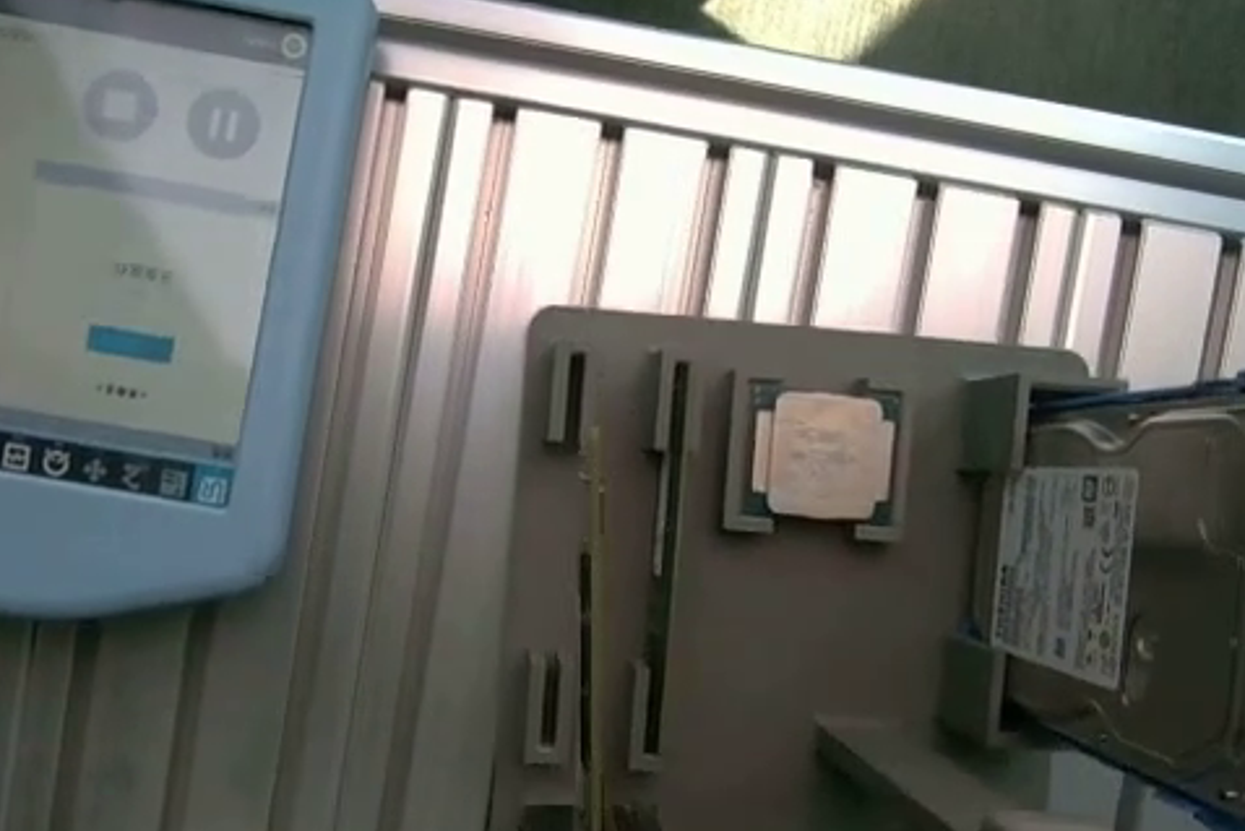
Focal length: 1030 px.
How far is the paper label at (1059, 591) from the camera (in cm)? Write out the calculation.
True size ≈ 6.2 cm
Opposite edges: (1050, 668), (1075, 467)
Size in pixels = √((1075 − 1050)² + (668 − 467)²) = 203 px
Depth = focal length × true size ÷ size in pixels = 1030 × 6.2 ÷ 203 = 31.5 cm
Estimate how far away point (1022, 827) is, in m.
0.243
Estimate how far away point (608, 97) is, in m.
0.372
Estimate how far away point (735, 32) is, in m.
1.189
